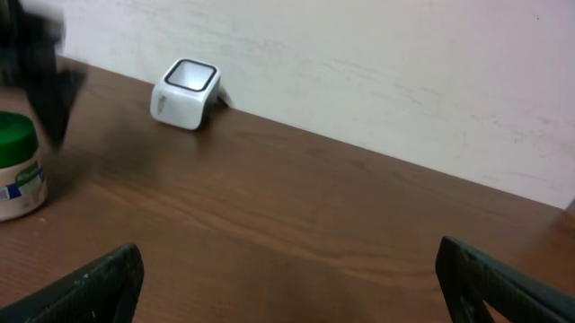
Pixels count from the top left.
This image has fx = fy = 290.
The side-to-side move that centers the gripper on the jar near x=22, y=180 is 23cm left.
To grasp the green lid near x=19, y=140, the jaws have to slide left.
The along-axis distance from the fingertips to the jar near x=22, y=180 works out to 15cm.
The green lid near x=19, y=140 lies ahead of the gripper tips, along the gripper axis, by 16cm.
